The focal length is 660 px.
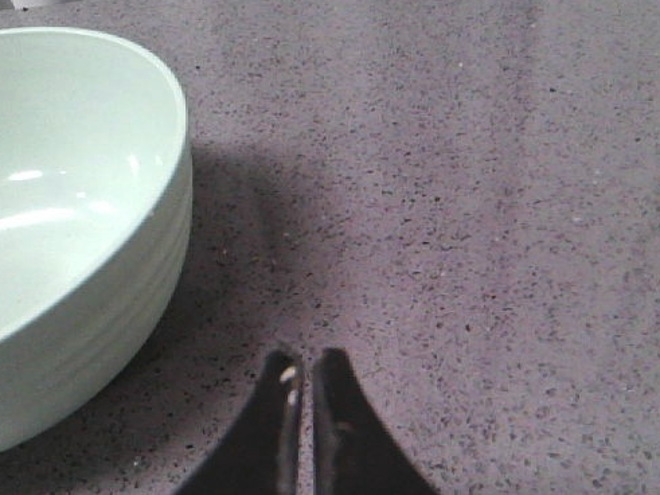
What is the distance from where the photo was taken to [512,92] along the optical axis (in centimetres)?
37.8

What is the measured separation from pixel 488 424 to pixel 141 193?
0.17 meters

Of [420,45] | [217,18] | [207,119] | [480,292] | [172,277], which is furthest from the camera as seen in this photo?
[217,18]

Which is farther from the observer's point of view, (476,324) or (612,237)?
(612,237)

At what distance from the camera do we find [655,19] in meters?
0.41

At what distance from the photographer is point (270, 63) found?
0.43m

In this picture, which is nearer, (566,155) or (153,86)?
(153,86)

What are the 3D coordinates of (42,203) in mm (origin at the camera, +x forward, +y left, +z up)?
(319, 141, 21)

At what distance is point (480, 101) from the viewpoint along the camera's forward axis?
376 mm

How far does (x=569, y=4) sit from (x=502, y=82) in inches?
4.04

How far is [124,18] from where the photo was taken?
0.50m

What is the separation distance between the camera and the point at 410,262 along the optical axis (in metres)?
0.30

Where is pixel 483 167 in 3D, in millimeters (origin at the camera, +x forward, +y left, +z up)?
(336, -78, 41)

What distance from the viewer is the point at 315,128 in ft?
1.23

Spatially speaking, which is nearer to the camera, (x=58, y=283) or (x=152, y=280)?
(x=152, y=280)

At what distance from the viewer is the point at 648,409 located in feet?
0.78

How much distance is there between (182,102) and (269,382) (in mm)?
156

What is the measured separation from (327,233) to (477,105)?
0.13 metres

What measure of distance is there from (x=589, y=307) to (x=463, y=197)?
81 mm

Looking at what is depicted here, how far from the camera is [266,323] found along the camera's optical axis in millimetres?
281

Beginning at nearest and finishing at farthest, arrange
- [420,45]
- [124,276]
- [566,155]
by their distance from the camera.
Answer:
[124,276], [566,155], [420,45]

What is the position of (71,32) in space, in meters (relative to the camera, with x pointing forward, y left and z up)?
(0.279, 0.112, 0.093)

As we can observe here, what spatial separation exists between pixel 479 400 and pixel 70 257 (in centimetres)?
19.2
